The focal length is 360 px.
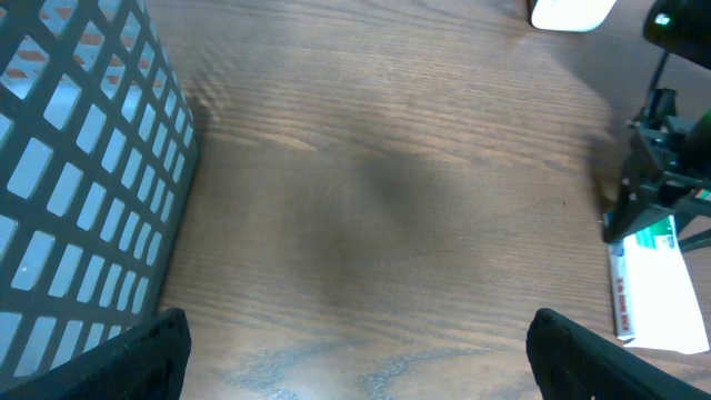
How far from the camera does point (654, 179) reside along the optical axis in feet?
0.889

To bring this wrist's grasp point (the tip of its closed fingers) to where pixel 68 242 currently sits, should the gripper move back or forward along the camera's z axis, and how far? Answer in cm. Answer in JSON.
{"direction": "forward", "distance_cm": 8.9}

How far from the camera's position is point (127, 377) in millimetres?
75

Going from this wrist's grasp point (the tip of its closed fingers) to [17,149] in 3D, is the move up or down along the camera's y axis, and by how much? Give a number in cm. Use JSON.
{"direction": "up", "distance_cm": 5.5}

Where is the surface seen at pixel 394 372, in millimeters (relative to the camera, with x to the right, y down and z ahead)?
(31, 141, 295)

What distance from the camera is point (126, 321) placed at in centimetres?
25.3

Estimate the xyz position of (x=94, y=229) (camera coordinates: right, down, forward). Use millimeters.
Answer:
(-150, 16, 204)

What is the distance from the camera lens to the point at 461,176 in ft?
1.207

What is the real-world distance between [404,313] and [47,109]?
0.902 ft

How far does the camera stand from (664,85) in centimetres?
42.2

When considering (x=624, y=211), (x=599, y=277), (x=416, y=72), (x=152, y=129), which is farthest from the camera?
(x=416, y=72)

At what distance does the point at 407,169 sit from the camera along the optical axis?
0.369 metres

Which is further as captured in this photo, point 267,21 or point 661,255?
point 267,21

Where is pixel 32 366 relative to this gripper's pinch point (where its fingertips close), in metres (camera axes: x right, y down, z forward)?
(-0.153, 0.045, 0.074)

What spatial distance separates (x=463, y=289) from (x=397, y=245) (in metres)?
0.071

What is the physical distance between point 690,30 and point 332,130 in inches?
11.56

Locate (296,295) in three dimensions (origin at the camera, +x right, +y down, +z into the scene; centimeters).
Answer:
(-5.4, 8.3, 31.6)

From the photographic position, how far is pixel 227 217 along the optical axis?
0.343 metres

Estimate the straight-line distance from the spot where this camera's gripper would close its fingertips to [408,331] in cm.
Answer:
23.1

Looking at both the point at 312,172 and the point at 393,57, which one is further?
the point at 393,57

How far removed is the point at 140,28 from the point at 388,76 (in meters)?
0.257

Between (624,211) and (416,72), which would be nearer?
(624,211)

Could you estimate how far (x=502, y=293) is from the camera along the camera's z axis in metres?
0.323

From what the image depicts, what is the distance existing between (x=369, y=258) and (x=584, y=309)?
0.648 ft

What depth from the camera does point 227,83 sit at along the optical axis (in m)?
0.406

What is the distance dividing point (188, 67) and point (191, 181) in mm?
150

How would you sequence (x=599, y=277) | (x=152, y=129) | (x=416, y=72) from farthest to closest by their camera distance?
(x=416, y=72)
(x=599, y=277)
(x=152, y=129)
